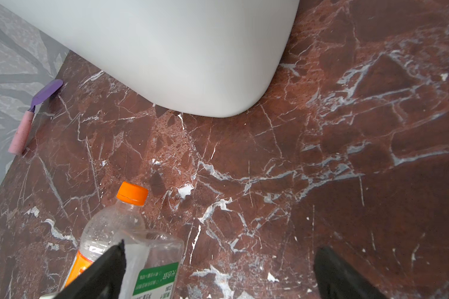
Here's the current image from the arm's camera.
**Where would you grab the orange-capped bottle near (115, 223), its left or right side, to pull it out toward the nearest side edge of the image?
(1) right
(2) left**
(2) left

**After a vertical cut through the gripper's center, which piece, left or right, should I keep to hold on to the square bottle near (151, 276)?
(1) right
(2) left**
(2) left

